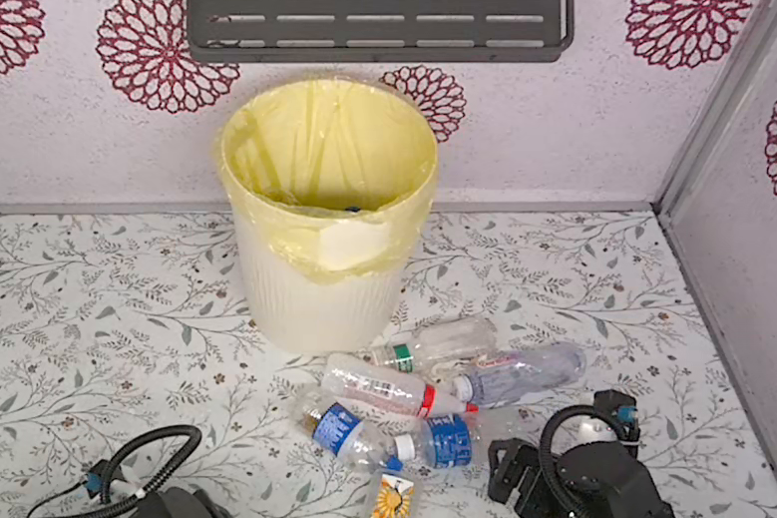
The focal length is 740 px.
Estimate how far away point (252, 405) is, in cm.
100.9
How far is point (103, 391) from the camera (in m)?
1.02
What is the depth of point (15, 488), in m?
0.93
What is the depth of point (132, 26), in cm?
102.7
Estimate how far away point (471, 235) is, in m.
1.21
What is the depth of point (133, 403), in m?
1.00
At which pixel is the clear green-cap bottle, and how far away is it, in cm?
(478, 335), 106.5 cm
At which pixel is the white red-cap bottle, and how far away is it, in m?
(384, 382), 0.958 m
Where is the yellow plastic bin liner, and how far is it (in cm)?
(331, 177), 107.9 cm
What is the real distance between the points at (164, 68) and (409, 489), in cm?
67.3
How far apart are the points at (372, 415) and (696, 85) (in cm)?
69.6
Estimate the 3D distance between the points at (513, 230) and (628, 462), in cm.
67.6
